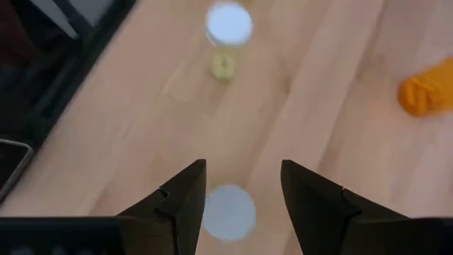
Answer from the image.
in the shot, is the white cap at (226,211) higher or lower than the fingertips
Lower
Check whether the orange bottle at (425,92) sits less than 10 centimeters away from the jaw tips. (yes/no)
No
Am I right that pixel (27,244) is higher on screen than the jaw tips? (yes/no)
No
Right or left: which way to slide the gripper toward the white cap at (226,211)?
Left
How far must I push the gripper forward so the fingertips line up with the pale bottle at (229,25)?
1.9 inches
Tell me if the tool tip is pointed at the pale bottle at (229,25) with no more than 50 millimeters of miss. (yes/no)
No
